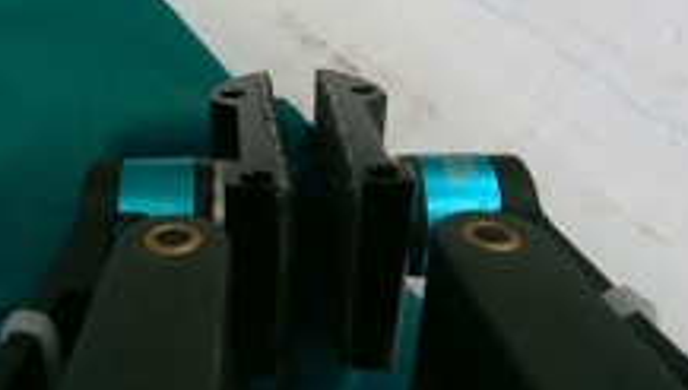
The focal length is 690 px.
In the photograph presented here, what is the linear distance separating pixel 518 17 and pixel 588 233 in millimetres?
60

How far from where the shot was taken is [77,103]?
0.505ft

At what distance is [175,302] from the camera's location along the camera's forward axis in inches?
2.54

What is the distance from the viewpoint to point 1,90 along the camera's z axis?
0.155m

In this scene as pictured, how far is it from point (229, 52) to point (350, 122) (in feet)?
0.266

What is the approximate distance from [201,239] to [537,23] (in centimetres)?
13.2

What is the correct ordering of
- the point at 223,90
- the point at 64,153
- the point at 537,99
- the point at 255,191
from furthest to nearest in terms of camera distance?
the point at 537,99 → the point at 64,153 → the point at 223,90 → the point at 255,191

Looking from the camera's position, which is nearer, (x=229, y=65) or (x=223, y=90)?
(x=223, y=90)

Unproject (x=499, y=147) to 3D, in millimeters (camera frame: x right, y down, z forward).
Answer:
(34, -11, 164)

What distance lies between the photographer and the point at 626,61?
0.579ft

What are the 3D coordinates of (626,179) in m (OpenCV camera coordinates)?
(0.061, -0.004, 0.162)

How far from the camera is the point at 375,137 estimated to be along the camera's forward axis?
3.91 inches

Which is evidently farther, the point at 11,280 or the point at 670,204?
the point at 670,204

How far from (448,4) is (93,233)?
0.127m

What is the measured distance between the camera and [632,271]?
15.2cm

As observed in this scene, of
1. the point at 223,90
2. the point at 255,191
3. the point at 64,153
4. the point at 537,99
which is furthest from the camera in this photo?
the point at 537,99

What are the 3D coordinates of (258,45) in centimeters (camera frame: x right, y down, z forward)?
(-2.2, -3.8, 17.5)

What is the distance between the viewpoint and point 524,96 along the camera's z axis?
6.72 inches

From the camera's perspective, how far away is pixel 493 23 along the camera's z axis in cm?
18.0

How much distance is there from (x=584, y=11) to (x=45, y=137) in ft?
0.447

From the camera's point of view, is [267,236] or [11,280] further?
[11,280]

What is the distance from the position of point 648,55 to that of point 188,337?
0.152 meters

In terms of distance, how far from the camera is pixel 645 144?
0.166m
